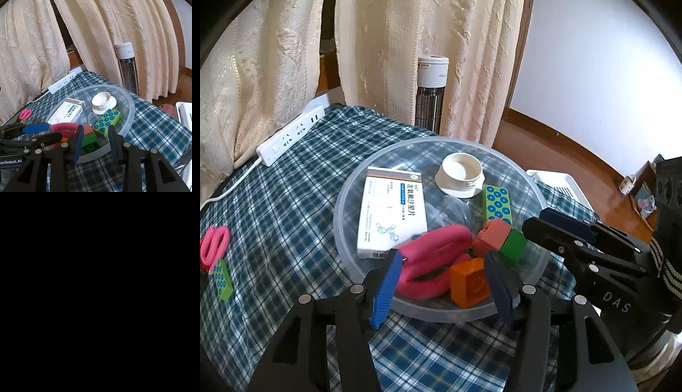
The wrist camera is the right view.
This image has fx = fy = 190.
<question>Do you think pixel (285, 252) or the cylindrical tower heater at (431, 89) is closer to the camera?</question>
<answer>pixel (285, 252)</answer>
<question>am i right that the small round cream-coloured cup at (460, 173) is further from camera than the flat white cardboard medicine box at (392, 211)
Reply YES or NO.</question>
<answer>YES</answer>
<question>what is distance of the smooth white power strip at (289, 135) to the camera</question>
<answer>~26.6 cm</answer>
<question>The small round cream-coloured cup at (460, 173) to the cylindrical tower heater at (431, 89), how far?</question>
<answer>~41.6 cm</answer>
